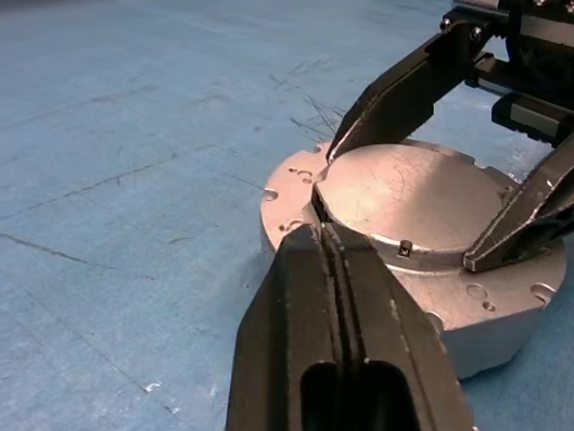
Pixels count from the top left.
greater camera distance (pixel (224, 291), pixel (323, 128)) - Pixel (323, 128)
measured depth of pixel (349, 248) - 0.08 m
estimated depth of pixel (317, 86) - 0.31 m
pixel (204, 111)-pixel (252, 81) closer to camera - Pixel (204, 111)
estimated depth of pixel (432, 172) - 0.14 m
